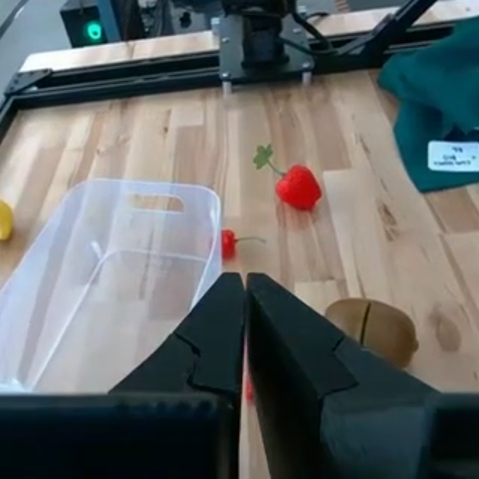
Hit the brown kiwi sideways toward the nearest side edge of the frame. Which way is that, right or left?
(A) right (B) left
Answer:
A
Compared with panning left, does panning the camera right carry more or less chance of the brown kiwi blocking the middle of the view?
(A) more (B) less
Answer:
A
